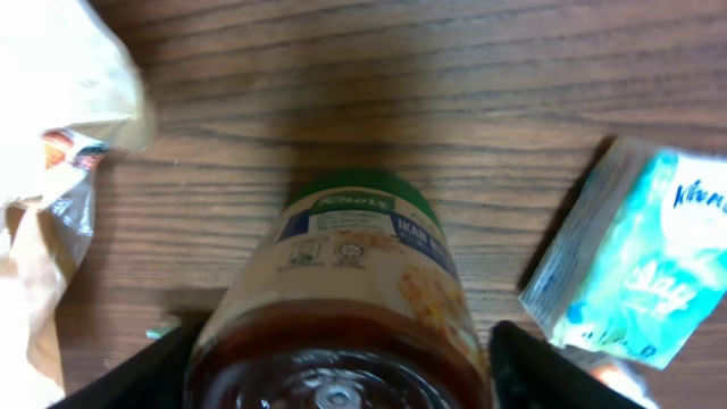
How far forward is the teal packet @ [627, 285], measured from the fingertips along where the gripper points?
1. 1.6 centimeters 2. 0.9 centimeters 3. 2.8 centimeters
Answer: 3.
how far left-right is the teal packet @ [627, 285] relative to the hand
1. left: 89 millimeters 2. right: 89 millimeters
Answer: 2.
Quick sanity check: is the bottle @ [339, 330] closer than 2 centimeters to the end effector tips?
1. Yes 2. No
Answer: 2.
